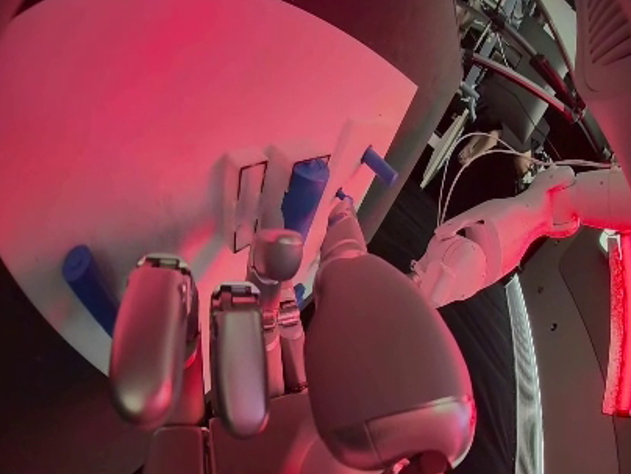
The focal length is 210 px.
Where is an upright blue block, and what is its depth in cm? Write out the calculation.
Position in the image: (305, 196)
Edges: (287, 189), (320, 199)
Size in pixels = √((320 − 287)² + (199 − 189)²) = 34 px
Actual size ≈ 2.3 cm
Depth = focal length × actual size ÷ size in pixels = 210 × 2.3 ÷ 34 = 14.2 cm
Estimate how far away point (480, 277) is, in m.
0.280
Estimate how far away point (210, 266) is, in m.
0.143
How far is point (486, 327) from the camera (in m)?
1.389
